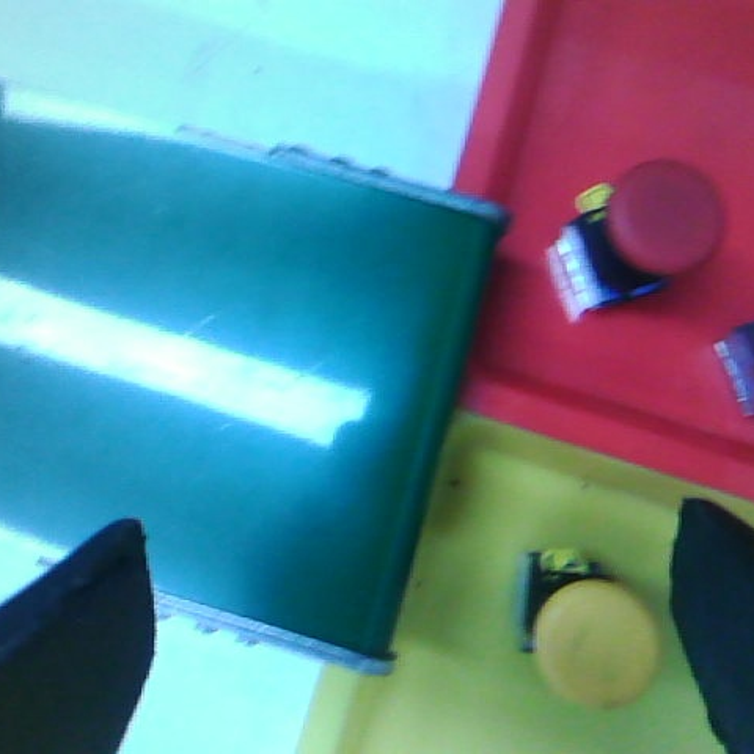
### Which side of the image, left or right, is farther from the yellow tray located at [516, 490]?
Left.

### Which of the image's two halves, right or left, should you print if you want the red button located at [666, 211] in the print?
Right.

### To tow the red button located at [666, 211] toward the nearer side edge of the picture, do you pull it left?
No.

